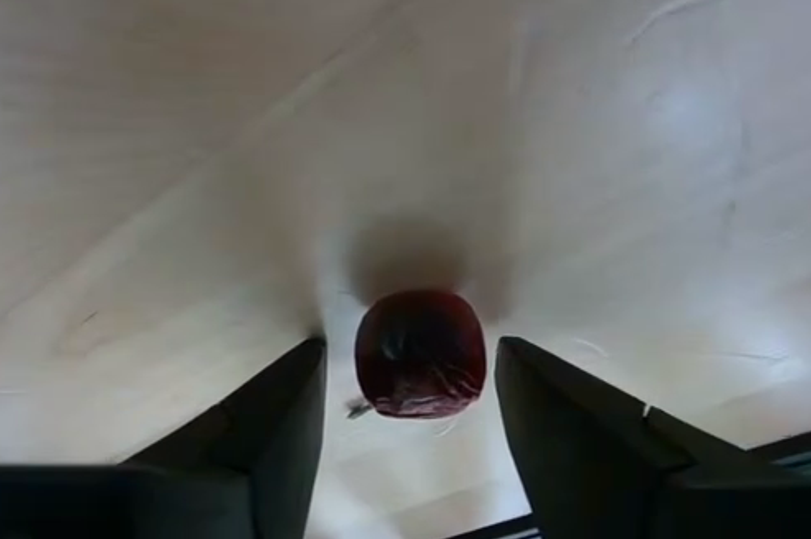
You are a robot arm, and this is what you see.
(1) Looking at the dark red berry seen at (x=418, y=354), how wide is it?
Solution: 2.3 centimeters
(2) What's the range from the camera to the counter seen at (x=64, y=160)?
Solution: 7.3 centimeters
